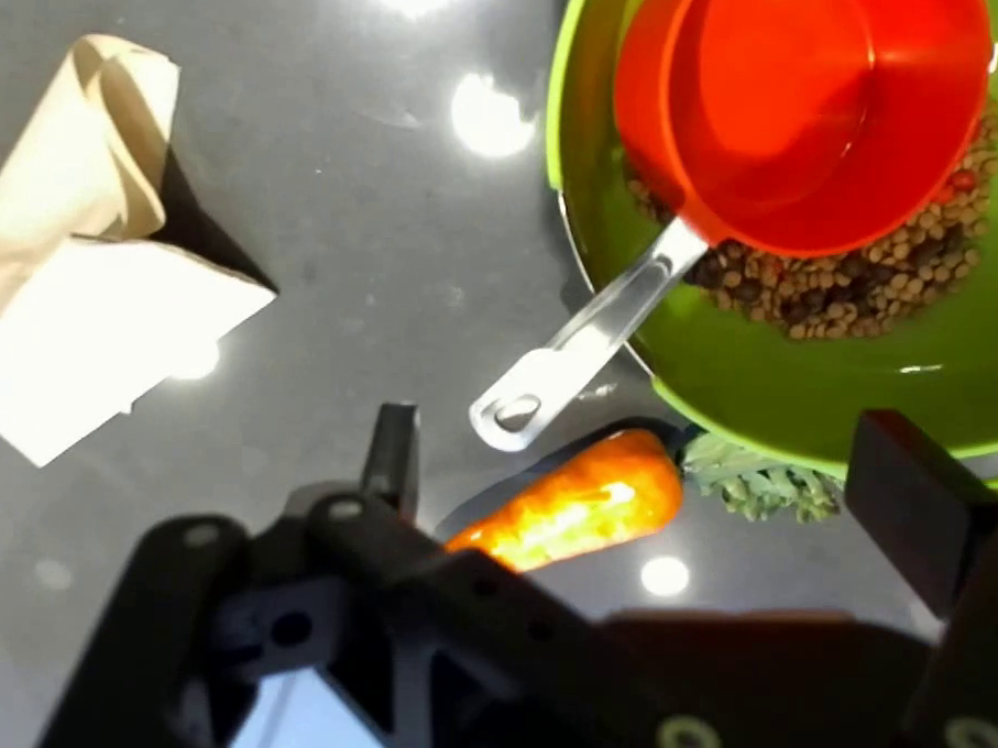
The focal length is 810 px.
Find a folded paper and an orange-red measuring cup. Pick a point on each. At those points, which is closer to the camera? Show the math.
Folded paper: at (26, 242), depth ≈ 29.6 cm
Orange-red measuring cup: at (809, 76), depth ≈ 25.6 cm
Depths: 25.6 < 29.6
Closer: orange-red measuring cup
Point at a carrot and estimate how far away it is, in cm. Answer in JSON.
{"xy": [598, 496], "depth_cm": 30.6}
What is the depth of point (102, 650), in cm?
8.7
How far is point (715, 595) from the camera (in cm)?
37.9
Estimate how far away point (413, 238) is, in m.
0.306
